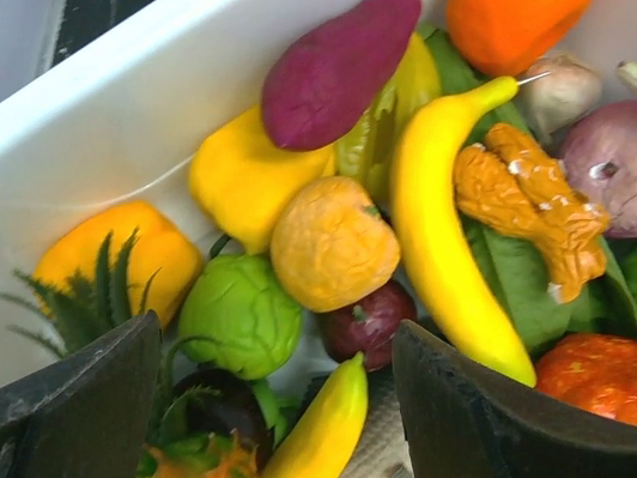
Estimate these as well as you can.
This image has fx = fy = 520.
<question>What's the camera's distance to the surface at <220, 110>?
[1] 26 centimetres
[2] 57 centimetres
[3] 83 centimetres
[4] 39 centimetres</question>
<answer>[1] 26 centimetres</answer>
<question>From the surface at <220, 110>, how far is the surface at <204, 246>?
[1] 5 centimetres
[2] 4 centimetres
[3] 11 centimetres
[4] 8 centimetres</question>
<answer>[4] 8 centimetres</answer>
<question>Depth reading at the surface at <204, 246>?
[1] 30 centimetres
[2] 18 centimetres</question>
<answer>[1] 30 centimetres</answer>
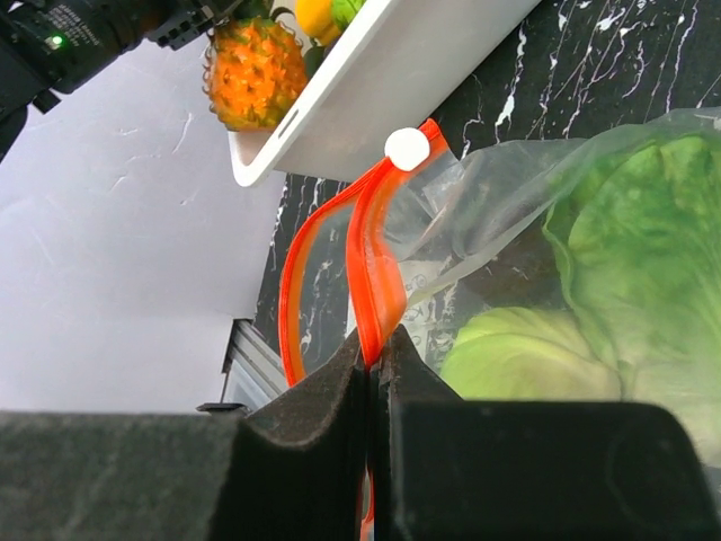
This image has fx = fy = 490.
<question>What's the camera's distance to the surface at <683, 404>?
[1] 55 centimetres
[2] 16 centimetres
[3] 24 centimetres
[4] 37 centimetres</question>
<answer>[3] 24 centimetres</answer>
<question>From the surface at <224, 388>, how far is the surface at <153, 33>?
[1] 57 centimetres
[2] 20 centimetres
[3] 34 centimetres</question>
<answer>[1] 57 centimetres</answer>
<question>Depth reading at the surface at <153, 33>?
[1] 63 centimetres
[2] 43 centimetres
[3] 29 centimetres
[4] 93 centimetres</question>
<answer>[2] 43 centimetres</answer>
